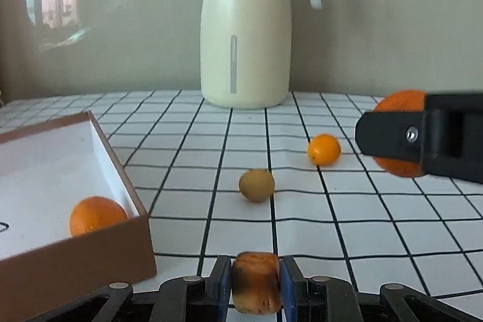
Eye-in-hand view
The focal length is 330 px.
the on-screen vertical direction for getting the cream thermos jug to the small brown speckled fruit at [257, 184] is down
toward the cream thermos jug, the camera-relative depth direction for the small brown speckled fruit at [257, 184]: farther
